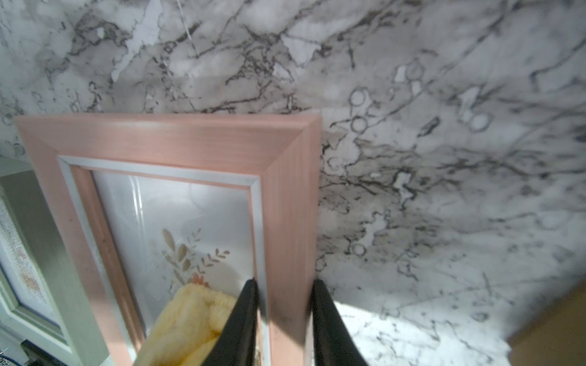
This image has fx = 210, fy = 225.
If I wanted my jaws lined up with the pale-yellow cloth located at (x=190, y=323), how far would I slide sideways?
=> left by 4 centimeters
